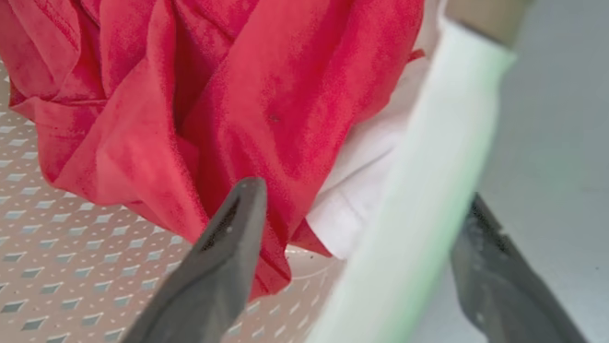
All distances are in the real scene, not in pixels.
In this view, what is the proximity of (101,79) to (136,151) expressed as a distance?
0.079 meters

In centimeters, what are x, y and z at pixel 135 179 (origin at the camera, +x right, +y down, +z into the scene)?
(-7.0, 0.3, 19.7)

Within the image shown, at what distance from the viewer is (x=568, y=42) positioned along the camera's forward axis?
22.0 cm

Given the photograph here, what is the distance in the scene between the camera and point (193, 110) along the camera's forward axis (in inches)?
8.14

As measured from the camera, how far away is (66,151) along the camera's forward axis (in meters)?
0.261

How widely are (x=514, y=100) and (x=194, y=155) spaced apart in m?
0.164

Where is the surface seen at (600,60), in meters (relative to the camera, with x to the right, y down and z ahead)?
(0.149, -0.056, 0.216)

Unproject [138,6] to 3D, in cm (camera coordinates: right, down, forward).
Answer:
(-7.9, -7.9, 22.4)

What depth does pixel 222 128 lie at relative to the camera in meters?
0.199

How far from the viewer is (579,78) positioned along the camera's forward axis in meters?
0.221

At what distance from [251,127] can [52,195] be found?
0.453 ft

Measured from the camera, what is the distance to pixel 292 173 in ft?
0.651

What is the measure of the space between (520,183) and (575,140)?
0.115ft

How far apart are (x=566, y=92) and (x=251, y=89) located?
16.0cm

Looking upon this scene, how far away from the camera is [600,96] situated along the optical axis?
0.218m

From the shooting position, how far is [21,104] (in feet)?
0.942

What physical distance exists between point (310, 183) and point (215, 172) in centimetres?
4.1

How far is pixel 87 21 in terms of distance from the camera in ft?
0.811
